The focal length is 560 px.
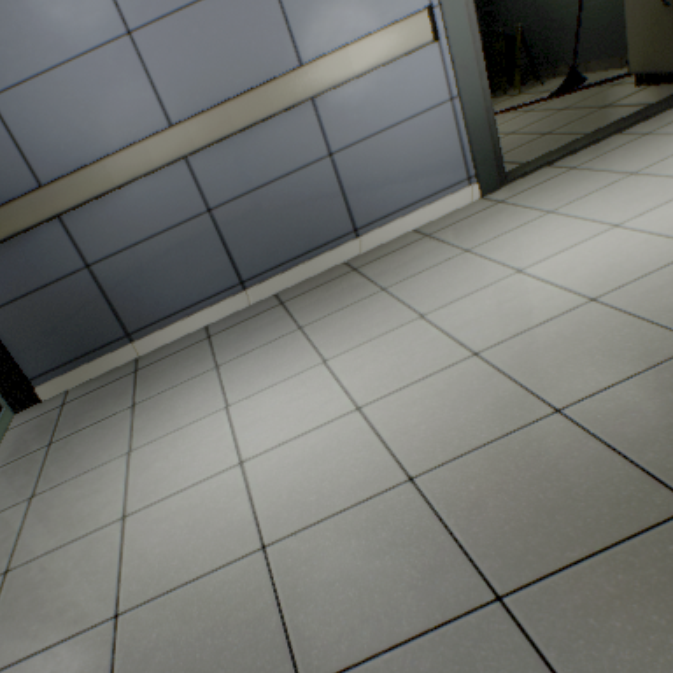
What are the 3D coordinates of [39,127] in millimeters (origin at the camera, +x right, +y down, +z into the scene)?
(-1636, -1129, 3066)

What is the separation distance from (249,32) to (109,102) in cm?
86

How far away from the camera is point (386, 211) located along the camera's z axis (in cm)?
381

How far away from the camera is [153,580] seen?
1.67 m

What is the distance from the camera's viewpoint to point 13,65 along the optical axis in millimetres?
2951

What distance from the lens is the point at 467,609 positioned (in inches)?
50.0

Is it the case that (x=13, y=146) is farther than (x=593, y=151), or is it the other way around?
(x=593, y=151)

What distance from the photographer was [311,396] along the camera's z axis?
2376 millimetres

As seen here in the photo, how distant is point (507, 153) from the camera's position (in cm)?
471

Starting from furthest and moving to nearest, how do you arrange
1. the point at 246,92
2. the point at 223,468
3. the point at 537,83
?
the point at 537,83, the point at 246,92, the point at 223,468

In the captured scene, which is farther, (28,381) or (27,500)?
(28,381)

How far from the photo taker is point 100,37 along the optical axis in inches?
120

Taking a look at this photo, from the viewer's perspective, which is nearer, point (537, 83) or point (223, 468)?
point (223, 468)

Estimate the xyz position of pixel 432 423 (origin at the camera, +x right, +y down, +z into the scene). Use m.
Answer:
(0.32, 0.31, 1.94)

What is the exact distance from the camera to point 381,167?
12.2 ft

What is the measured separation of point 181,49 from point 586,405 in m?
2.76

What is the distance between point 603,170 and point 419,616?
309 centimetres

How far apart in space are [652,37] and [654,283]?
3226 mm

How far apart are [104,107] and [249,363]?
5.38 feet

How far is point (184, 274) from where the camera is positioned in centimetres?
354

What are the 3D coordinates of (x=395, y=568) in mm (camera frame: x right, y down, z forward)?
(150, 614, 1433)

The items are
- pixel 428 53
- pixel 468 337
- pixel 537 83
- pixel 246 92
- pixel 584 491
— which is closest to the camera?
pixel 584 491

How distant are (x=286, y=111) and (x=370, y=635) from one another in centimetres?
292
